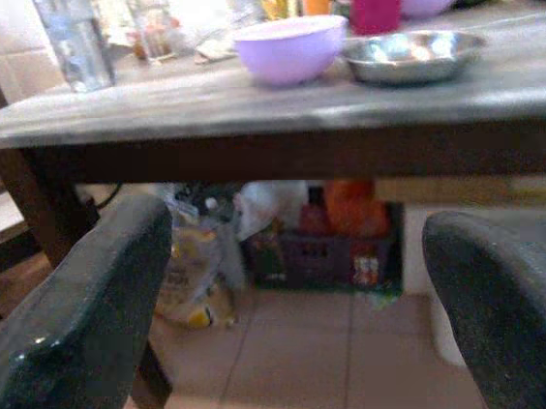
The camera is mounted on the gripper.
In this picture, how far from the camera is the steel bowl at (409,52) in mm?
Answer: 467mm.
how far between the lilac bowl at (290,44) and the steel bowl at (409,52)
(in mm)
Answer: About 156mm.
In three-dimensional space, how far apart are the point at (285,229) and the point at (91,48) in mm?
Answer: Close to 651mm.
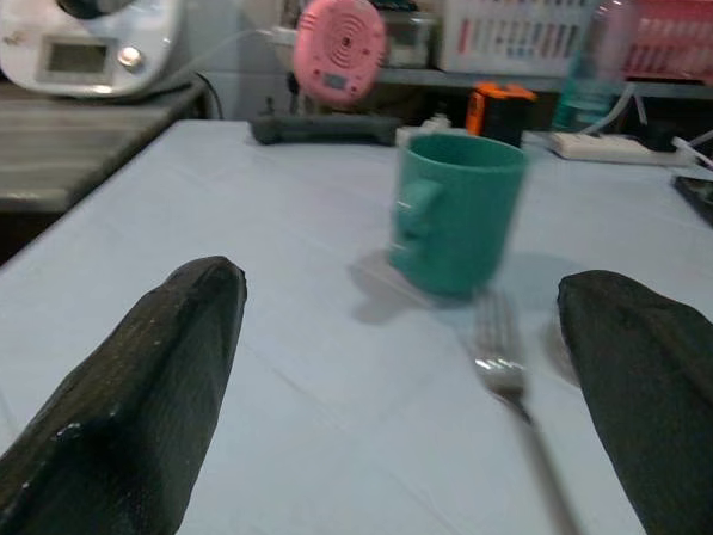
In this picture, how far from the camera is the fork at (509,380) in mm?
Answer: 247mm.
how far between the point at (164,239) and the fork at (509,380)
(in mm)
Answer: About 268mm.
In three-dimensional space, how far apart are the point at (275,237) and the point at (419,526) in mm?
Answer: Close to 248mm.
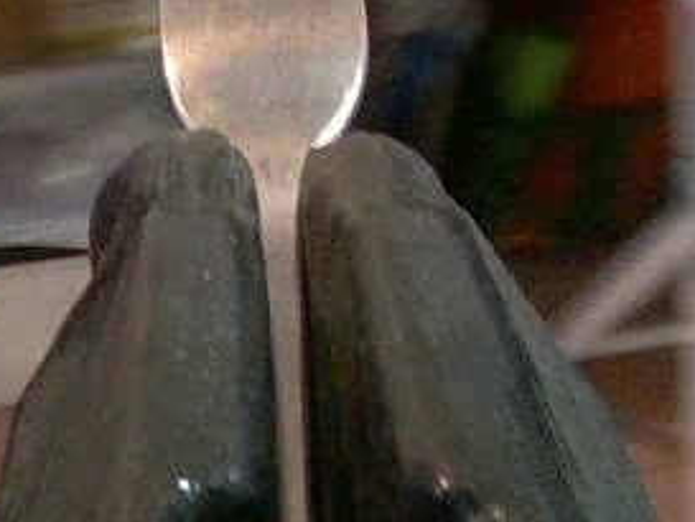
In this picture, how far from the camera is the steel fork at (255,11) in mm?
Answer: 114mm.
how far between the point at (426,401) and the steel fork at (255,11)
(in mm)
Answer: About 63mm.
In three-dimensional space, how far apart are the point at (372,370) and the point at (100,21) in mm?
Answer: Close to 1096mm.
